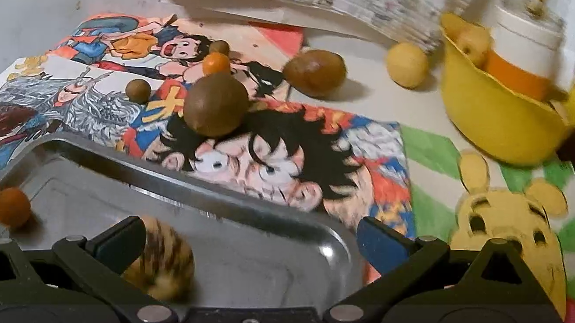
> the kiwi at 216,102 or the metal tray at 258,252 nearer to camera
The metal tray
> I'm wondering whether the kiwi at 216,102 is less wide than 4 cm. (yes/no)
No
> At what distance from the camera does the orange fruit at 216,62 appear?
35.8 cm
